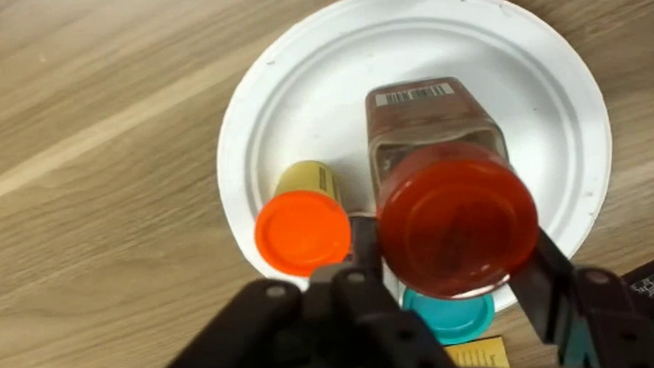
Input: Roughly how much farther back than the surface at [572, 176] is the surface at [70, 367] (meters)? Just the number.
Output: 0.144
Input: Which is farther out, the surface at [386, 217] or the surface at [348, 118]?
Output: surface at [348, 118]
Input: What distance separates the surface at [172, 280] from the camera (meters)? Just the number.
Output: 0.374
